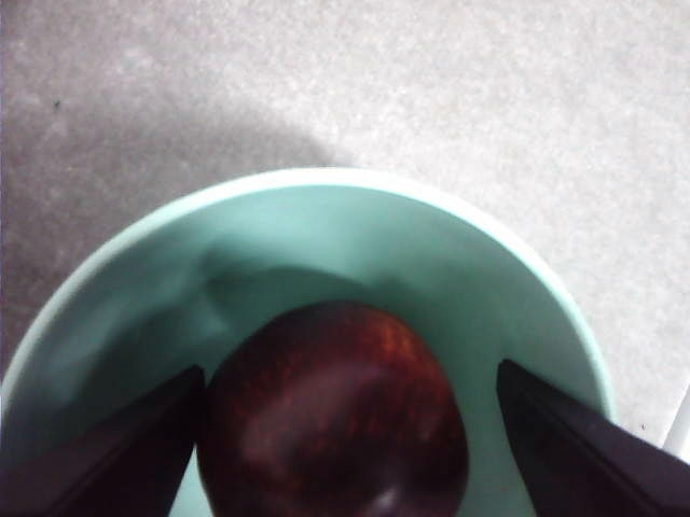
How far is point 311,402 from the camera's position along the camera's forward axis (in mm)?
95

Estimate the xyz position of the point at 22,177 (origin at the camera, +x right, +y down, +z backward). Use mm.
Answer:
(-92, -23, -137)

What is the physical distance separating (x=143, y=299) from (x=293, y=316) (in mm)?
34

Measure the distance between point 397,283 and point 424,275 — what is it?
13 mm

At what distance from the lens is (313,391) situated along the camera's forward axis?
9.6cm

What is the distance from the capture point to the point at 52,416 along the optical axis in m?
0.094

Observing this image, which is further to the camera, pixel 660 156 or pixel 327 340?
pixel 660 156

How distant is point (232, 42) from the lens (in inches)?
5.82

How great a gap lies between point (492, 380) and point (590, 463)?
0.159 ft

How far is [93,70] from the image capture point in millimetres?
140

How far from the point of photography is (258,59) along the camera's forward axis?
5.87 inches

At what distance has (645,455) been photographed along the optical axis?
7.8 cm

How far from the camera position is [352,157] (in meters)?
0.155

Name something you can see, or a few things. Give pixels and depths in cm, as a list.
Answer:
- bowl (323, 222): 12.3 cm
- plum (335, 415): 9.4 cm

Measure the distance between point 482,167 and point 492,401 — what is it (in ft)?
0.250

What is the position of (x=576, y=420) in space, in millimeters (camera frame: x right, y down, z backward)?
(41, 30, -90)

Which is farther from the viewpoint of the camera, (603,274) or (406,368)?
(603,274)
